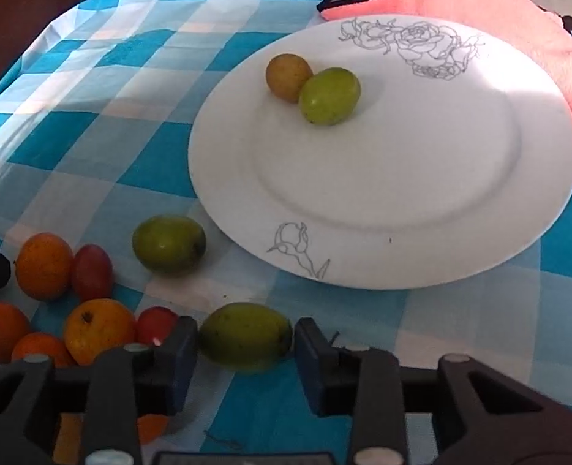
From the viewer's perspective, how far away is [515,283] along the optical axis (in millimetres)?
178

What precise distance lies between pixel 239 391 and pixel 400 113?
16.4 centimetres

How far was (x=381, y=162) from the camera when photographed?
220mm

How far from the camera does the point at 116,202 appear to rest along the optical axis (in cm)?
24.1

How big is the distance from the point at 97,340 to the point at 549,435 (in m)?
0.156

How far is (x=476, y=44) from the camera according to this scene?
249 mm

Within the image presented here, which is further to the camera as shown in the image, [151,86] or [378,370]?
[151,86]

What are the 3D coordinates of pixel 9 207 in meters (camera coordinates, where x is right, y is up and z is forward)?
(-0.177, 0.015, 0.255)

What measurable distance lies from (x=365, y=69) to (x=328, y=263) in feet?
0.473

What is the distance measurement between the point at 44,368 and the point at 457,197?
0.580ft

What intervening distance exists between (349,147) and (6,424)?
0.202m

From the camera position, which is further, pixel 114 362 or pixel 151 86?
pixel 151 86

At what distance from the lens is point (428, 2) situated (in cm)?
28.5

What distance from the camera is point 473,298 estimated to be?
0.582 feet

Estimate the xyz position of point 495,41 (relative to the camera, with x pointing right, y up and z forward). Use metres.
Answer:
(0.132, 0.116, 0.244)

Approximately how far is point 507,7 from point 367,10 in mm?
105

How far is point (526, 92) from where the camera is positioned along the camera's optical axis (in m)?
0.219

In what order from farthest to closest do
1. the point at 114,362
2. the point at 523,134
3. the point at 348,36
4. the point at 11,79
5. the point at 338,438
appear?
the point at 11,79 → the point at 348,36 → the point at 523,134 → the point at 338,438 → the point at 114,362

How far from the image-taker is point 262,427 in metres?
0.159

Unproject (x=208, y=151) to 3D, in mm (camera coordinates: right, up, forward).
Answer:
(-40, 43, 234)

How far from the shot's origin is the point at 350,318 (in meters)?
0.180

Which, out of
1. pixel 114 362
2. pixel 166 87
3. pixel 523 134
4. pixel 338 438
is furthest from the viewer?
pixel 166 87
